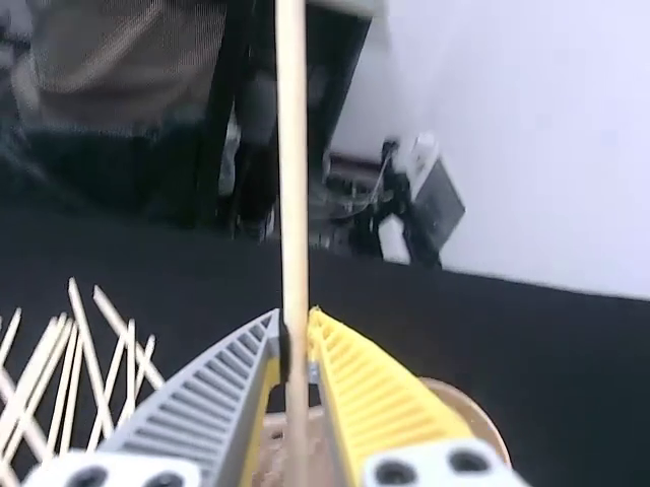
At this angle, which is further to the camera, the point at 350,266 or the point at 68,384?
the point at 350,266

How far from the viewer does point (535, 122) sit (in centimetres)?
103.8

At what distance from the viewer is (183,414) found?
87mm

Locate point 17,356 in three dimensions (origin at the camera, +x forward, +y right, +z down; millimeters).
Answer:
(387, -247, 99)

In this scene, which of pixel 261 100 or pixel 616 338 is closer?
pixel 616 338

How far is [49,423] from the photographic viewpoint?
0.359m

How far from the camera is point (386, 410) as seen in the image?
0.091m

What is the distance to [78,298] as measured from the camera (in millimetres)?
437

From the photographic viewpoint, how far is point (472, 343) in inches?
20.82

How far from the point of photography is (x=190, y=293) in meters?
0.475

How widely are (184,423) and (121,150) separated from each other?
689 millimetres

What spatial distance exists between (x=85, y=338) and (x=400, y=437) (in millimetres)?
396

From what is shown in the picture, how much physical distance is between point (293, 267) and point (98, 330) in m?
0.357

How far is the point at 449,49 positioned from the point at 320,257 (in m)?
1.154

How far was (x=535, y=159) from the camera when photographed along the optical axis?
1024 mm

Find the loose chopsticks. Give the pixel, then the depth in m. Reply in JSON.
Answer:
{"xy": [62, 365], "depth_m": 0.393}

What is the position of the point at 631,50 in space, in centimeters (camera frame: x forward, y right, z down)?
(81.0, 55.8, -33.0)

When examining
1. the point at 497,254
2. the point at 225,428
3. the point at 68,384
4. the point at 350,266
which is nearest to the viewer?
the point at 225,428
